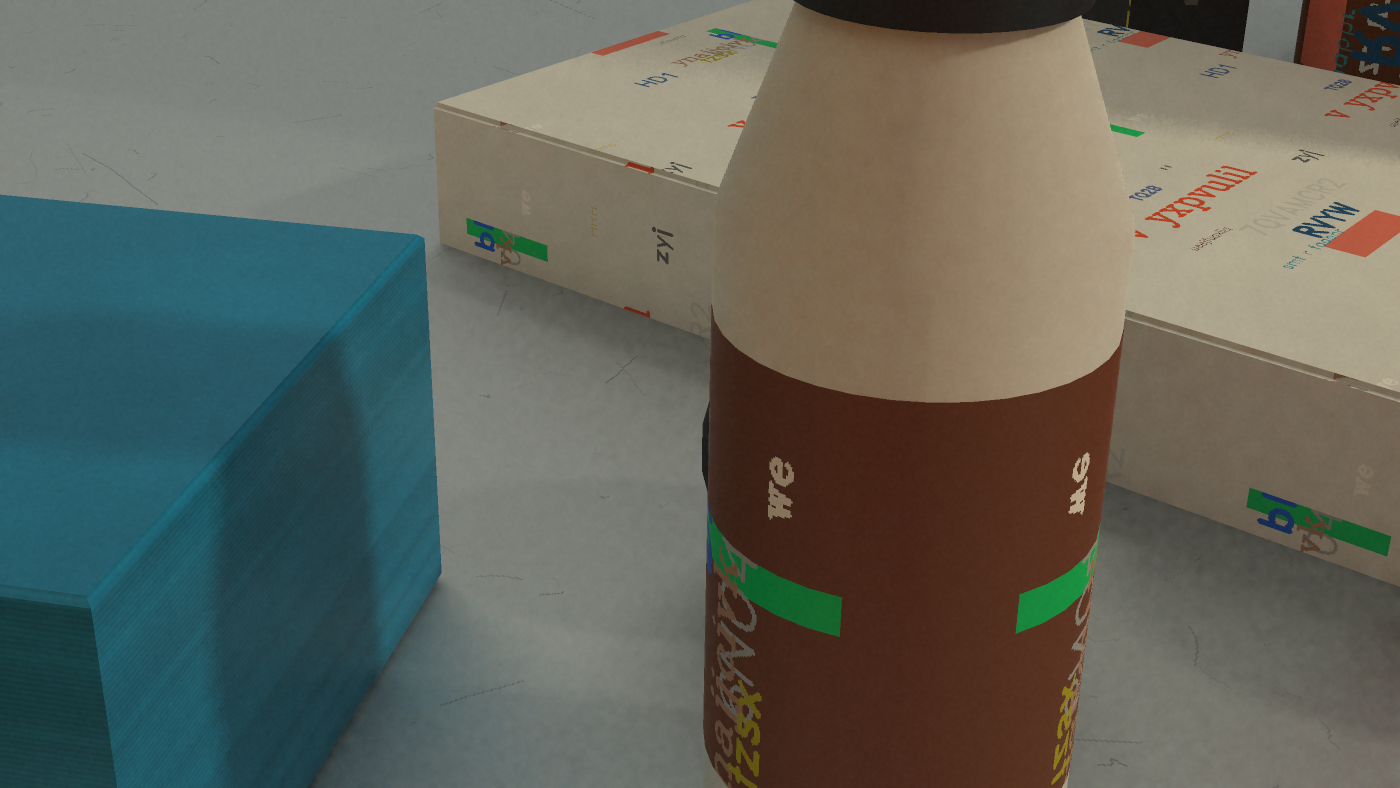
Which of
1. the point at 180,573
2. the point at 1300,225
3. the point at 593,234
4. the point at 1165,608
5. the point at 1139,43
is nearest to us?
the point at 180,573

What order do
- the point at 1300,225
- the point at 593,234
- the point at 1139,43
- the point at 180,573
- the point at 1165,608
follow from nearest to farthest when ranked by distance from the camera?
1. the point at 180,573
2. the point at 1165,608
3. the point at 1300,225
4. the point at 593,234
5. the point at 1139,43

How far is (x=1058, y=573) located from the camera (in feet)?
0.660

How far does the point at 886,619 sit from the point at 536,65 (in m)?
0.337

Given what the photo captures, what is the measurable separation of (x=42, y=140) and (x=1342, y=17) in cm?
29.9

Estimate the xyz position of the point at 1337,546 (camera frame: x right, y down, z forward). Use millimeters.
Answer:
(95, 23, 292)

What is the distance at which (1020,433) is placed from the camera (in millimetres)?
189

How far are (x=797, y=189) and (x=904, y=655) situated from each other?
0.049 metres

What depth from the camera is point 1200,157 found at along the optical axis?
366 mm

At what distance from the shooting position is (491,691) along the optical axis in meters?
0.261

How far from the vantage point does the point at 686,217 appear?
35.4 centimetres

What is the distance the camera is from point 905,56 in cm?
17.9

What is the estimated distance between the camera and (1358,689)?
0.265m

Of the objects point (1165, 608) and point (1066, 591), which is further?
point (1165, 608)

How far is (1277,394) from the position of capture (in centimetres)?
29.0

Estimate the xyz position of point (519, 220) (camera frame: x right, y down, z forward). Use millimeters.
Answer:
(-35, -34, 383)

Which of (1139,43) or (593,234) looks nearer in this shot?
(593,234)

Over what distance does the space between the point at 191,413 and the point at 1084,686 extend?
0.124 m

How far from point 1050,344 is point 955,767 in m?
0.048

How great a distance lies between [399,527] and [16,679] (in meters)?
0.083

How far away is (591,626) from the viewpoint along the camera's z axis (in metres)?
0.276

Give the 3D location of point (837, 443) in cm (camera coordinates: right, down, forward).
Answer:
(1.3, 0.5, 19.0)

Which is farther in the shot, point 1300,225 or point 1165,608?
point 1300,225
